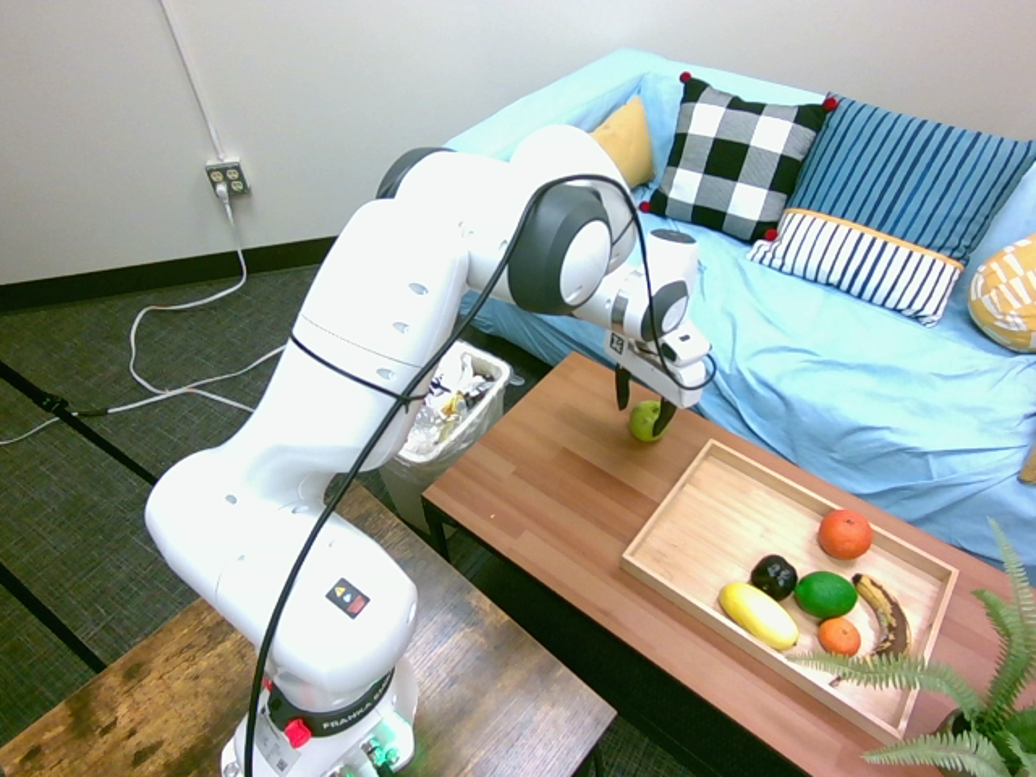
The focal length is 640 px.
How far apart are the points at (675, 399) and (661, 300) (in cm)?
20.4
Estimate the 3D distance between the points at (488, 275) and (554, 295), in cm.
5.9
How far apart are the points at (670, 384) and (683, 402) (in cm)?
3.5
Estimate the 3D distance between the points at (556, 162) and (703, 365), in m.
0.50
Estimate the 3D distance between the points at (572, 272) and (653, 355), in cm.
53.6
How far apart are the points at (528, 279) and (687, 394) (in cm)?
54.5
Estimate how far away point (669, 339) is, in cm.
95.5
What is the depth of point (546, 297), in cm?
49.9
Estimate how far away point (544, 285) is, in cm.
49.0
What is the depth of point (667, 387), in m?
1.00
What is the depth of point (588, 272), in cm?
50.3
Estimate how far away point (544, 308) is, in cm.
51.1
